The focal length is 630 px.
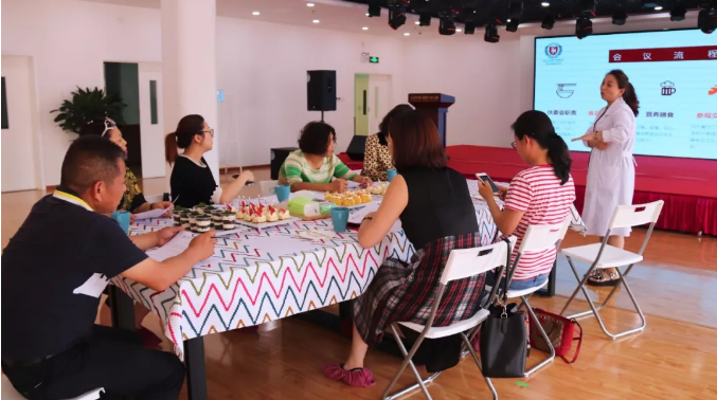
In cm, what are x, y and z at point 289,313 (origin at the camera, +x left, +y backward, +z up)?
(27, -249, -45)

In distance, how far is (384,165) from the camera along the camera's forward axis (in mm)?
4801

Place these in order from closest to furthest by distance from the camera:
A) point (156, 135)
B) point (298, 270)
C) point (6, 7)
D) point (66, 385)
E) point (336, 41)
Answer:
1. point (66, 385)
2. point (298, 270)
3. point (6, 7)
4. point (156, 135)
5. point (336, 41)

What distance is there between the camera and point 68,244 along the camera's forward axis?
1841mm

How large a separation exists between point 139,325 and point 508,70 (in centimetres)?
1182

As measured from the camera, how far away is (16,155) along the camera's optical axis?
936 centimetres

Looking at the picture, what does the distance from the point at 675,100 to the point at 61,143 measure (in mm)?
10151

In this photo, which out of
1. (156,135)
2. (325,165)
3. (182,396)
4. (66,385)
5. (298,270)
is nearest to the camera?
(66,385)

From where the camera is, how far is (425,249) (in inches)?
103

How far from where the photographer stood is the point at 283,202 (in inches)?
137

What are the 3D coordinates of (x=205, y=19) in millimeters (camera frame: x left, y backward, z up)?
(1755, -7191, 2077)

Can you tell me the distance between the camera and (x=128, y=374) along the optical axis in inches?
79.4

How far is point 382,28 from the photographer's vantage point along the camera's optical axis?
1337 centimetres

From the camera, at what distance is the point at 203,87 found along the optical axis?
727 cm

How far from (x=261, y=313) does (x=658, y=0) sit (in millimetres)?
9538

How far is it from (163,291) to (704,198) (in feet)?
19.9

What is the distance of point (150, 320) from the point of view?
3912 millimetres

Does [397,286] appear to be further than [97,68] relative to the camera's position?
No

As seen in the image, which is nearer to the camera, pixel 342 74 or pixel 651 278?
pixel 651 278

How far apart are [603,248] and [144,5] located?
29.0 ft

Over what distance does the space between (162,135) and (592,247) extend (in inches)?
346

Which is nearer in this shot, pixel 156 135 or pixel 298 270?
pixel 298 270

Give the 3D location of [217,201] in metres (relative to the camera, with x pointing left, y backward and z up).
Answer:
(0.79, -3.52, -0.01)
